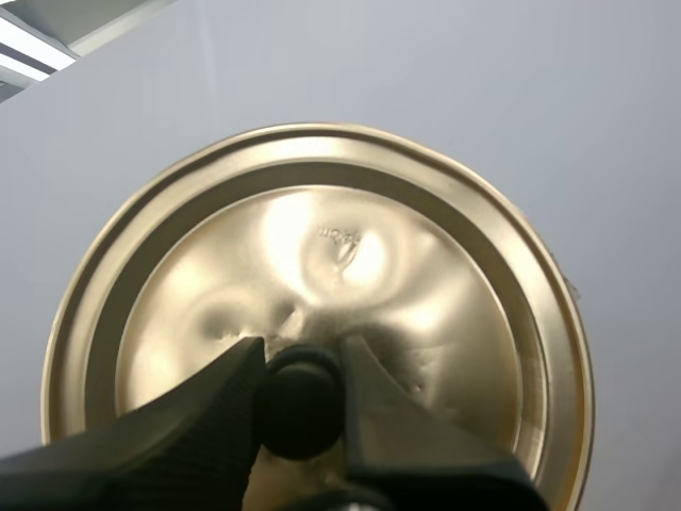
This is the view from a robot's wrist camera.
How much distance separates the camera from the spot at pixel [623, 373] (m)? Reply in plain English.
0.302 m or so.
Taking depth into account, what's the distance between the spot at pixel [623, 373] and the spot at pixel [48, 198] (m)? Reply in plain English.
Looks like 0.437 m.
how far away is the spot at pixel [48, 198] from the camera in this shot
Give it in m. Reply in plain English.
Depth: 0.294 m.
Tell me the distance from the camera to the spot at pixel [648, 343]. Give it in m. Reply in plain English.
Close to 0.299 m.
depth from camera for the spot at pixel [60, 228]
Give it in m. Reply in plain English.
0.292 m.
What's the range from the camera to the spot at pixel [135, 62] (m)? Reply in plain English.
Roughly 0.301 m from the viewpoint.
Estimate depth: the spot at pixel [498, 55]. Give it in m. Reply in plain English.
Roughly 0.304 m from the viewpoint.
